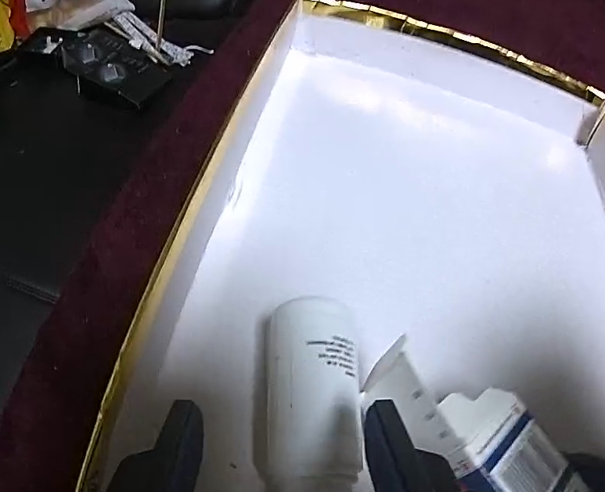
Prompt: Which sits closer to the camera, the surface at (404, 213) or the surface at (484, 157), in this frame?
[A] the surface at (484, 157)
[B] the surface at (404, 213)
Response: [B]

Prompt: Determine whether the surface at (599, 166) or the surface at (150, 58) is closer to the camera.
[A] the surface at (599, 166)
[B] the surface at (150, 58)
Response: [A]

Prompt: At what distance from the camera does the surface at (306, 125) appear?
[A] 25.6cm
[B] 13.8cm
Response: [A]

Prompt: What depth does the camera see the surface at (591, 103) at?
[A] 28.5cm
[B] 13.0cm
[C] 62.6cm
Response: [A]

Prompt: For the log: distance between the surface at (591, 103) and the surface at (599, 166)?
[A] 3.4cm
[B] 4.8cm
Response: [B]

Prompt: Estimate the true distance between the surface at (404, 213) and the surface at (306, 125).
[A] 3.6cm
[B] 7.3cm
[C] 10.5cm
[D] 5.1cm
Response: [B]

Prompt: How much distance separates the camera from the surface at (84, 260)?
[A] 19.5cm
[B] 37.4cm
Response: [A]

